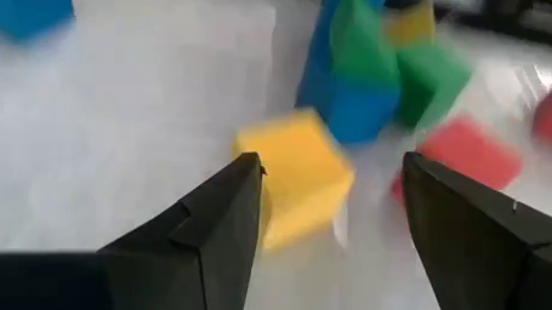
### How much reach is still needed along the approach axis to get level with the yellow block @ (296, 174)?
0.5 inches

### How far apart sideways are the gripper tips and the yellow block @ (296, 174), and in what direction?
0.3 inches to the left

